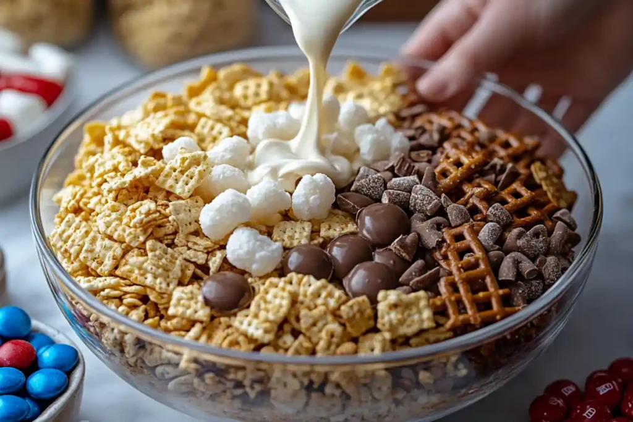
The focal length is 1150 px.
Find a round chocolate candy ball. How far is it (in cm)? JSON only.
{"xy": [382, 223], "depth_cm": 39.9}
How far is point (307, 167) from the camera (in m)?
0.427
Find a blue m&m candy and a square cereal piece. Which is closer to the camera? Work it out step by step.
Blue m&m candy: at (57, 358), depth ≈ 41.1 cm
Square cereal piece: at (403, 312), depth ≈ 37.3 cm
Compare the depths: 37.3 < 41.1
Answer: square cereal piece
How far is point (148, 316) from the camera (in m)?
0.389
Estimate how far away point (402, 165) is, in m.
0.432
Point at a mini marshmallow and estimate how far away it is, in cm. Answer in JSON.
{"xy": [253, 252], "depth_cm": 38.8}
